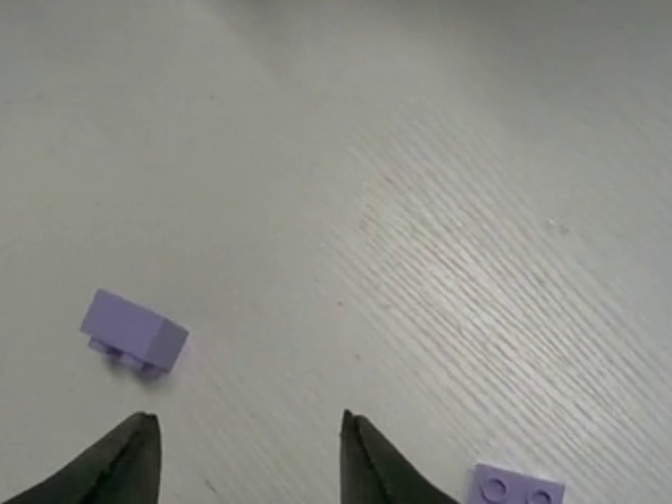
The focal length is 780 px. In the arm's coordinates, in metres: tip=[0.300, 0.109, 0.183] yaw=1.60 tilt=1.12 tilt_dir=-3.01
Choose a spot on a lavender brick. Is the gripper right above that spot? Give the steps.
Lavender brick: at (137, 335)
Going straight down, the gripper lands at: (348, 479)
Offset right in the picture ≈ -0.079 m
Offset up in the picture ≈ 0.055 m
Picture right, in the arm's axes = (cos(yaw), sin(yaw)) = (cos(1.60), sin(1.60)) = (-0.029, 1.000)
Picture up, in the arm's axes = (-sin(yaw), cos(yaw)) = (-1.000, -0.029)
Move = offset right × picture right + offset up × picture up = -0.079 × (-0.029, 1.000) + 0.055 × (-1.000, -0.029) = (-0.053, -0.081) m
New position = tip + move = (0.300, 0.109) + (-0.053, -0.081) = (0.247, 0.028) m
Length of the move = √((-0.053)² + (-0.081)²) = 0.097 m
Lined up (within 0.02 m)? 0.097 ≥ 0.02, so no
